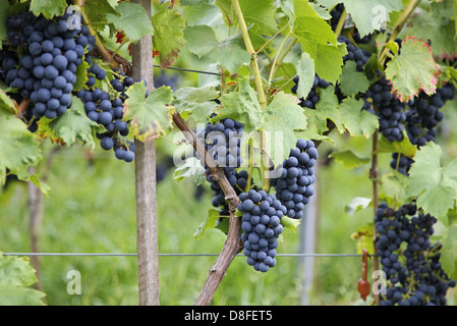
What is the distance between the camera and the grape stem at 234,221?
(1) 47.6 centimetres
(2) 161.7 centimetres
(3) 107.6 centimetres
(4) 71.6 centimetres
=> 3
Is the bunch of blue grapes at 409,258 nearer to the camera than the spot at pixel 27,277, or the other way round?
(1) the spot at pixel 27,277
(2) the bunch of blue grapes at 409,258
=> 1
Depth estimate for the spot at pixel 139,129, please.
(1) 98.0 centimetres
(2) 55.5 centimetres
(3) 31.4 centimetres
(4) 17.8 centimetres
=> 1
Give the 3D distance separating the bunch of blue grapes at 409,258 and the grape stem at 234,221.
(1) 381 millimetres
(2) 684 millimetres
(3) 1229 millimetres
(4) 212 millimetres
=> 1
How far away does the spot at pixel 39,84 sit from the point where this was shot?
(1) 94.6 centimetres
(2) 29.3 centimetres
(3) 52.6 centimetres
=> 1
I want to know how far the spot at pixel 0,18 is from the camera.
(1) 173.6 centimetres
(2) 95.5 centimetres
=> 2
